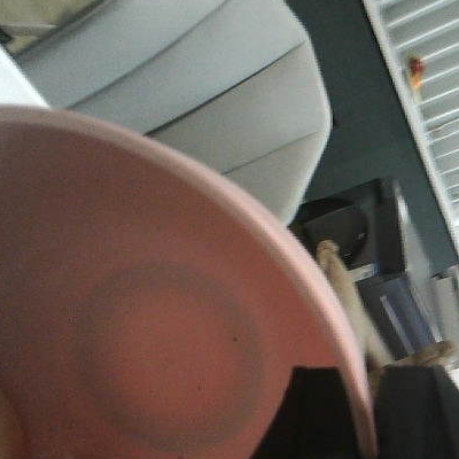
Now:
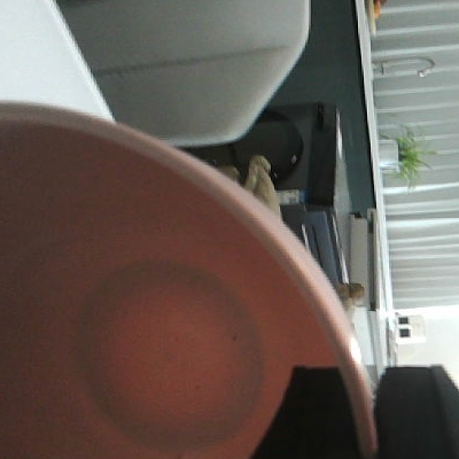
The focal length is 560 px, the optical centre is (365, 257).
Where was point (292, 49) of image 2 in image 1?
[319, 134]
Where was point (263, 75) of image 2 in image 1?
[298, 163]
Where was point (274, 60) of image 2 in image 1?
[305, 147]
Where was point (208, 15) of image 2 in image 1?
[239, 126]
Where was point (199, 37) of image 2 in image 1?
[236, 146]
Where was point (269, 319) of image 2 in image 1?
moved
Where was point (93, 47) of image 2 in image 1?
hidden
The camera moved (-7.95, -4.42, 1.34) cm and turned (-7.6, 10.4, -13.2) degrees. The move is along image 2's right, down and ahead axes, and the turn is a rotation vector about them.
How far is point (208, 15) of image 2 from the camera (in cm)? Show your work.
Same point in image 1: (239, 126)
Lens distortion: small
With the camera's turn undone = (239, 126) rotated by (7.6, -10.4, 13.2) degrees = (165, -6)
Shift in x = 165 - 208 = -43 px
Pixels from centre = 165 - 365 = -200 px
Depth = (focal length × move right - pixels from centre × move ahead) / shift = (560 × (-7.95) - (-200) × 1.34) / (-43) = (-4452 - (-268)) / (-43) = -4184 / (-43) = 97.3 cm
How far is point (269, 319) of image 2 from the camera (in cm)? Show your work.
Same point in image 1: it moved, so can't triangulate
Estimated depth ≈ 14.5 cm
